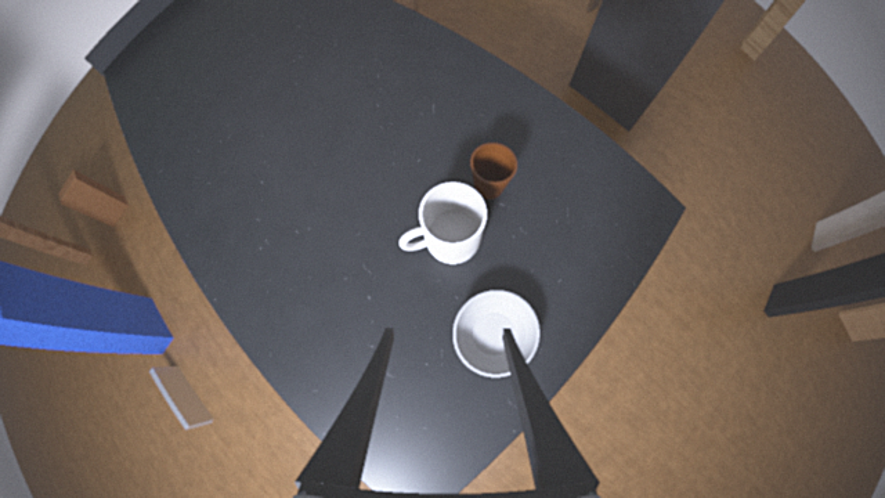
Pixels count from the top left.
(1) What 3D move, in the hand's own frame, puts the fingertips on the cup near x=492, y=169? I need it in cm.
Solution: 7.3 centimetres right, 5.1 centimetres up and 41.4 centimetres forward.
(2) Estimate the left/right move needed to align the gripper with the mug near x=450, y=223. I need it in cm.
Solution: It comes to 0.3 centimetres right.
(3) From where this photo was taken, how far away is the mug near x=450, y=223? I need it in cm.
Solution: That's 55.7 centimetres.
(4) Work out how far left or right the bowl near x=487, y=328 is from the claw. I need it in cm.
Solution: Around 6.0 centimetres right.
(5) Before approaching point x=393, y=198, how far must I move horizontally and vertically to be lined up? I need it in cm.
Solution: Needs 9.0 centimetres left and 0.3 centimetres up to point at point x=393, y=198.
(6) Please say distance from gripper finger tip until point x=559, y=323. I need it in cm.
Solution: About 38.4 centimetres.
